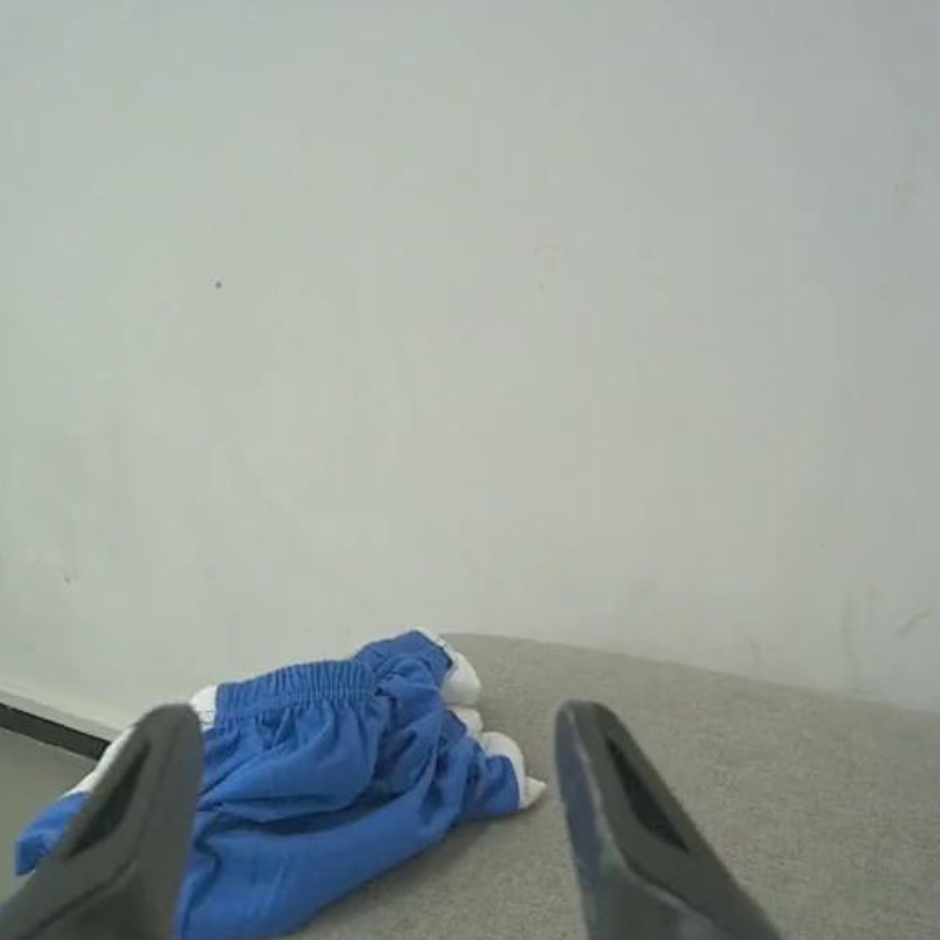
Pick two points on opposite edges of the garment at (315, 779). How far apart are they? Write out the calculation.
True size ≈ 9.0 cm
Endpoints: (260, 676), (369, 879)
Apparent size = √((369 − 260)² + (879 − 676)²) = 230 px
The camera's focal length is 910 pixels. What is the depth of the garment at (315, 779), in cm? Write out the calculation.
Depth = focal length × true size ÷ apparent size = 910 × 9.0 ÷ 230 = 35.6 cm
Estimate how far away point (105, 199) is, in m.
0.780
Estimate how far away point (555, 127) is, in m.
0.558
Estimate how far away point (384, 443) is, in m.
0.741
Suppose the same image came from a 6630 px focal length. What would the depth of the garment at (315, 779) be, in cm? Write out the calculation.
Depth = focal length × true size ÷ apparent size = 6630 × 9.0 ÷ 230 = 259.4 cm
